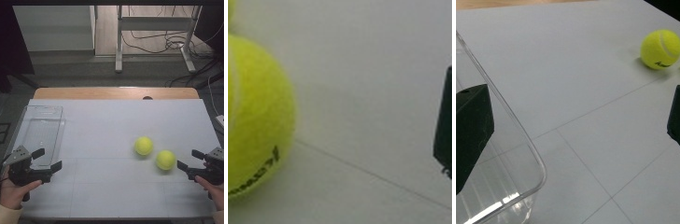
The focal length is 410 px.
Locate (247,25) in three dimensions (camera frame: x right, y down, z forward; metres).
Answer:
(-0.057, -0.054, 0.247)

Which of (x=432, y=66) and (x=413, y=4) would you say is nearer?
(x=432, y=66)

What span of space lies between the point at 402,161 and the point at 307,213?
0.154 ft

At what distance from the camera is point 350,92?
21.2 cm

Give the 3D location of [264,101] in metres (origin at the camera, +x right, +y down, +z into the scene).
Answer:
(-0.027, -0.003, 0.143)

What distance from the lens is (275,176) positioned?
0.596ft

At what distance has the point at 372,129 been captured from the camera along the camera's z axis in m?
0.20

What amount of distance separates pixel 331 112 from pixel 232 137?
0.07m

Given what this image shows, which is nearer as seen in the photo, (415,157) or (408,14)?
(415,157)

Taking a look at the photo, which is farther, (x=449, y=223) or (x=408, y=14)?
(x=408, y=14)

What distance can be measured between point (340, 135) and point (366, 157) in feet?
0.05

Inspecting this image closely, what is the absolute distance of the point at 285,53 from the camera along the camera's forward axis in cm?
23.0

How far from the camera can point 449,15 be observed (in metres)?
0.25

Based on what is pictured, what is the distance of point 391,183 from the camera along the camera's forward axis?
181mm

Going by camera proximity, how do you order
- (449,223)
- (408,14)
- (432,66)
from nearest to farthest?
(449,223) < (432,66) < (408,14)

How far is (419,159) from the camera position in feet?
0.62

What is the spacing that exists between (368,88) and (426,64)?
34 mm

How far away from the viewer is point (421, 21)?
245 mm

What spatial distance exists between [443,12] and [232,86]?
15.5cm

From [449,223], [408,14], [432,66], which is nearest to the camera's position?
[449,223]

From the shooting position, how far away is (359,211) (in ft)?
0.57

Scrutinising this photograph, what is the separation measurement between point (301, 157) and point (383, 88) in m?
0.06

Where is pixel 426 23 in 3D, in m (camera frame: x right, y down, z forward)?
(0.048, -0.051, 0.243)
